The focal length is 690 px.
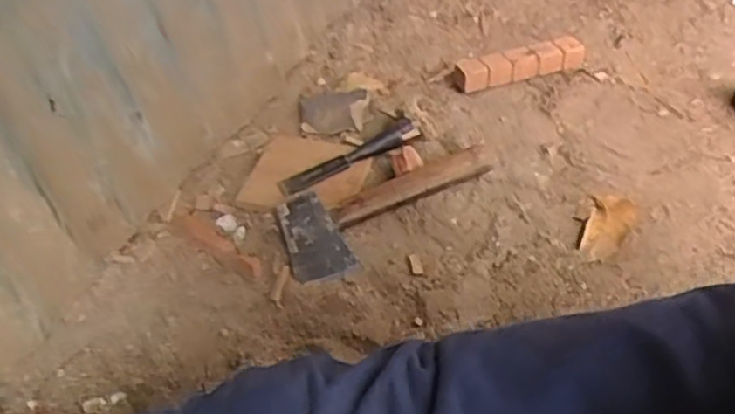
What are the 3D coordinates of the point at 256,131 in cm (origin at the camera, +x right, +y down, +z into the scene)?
(-15.0, -10.2, 93.3)

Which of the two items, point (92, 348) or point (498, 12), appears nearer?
point (92, 348)

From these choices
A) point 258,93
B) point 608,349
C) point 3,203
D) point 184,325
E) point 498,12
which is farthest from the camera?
point 498,12

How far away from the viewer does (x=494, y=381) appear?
336mm

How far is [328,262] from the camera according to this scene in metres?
0.76

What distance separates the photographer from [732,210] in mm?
747

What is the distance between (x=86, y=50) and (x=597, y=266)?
0.57 metres

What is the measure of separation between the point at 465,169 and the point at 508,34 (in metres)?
0.34

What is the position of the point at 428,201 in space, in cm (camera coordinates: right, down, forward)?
(7.2, -0.7, 82.8)

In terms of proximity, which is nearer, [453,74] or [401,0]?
[453,74]

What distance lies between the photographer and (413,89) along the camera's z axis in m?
0.97

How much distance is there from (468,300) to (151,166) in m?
0.40

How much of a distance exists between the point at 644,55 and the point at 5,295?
2.889ft

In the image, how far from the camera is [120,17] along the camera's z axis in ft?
2.56

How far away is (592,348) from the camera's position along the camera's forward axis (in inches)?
13.54

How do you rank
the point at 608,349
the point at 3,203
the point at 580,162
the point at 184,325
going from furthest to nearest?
the point at 580,162 > the point at 184,325 > the point at 3,203 > the point at 608,349

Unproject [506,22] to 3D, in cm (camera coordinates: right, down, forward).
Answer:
(21.9, -29.1, 109.3)

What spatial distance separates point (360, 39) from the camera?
109.0 cm

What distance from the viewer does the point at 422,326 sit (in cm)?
69.1

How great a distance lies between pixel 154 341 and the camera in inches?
27.40

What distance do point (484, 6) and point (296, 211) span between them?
591 mm

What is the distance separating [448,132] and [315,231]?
0.27 metres

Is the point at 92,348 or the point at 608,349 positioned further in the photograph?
the point at 92,348
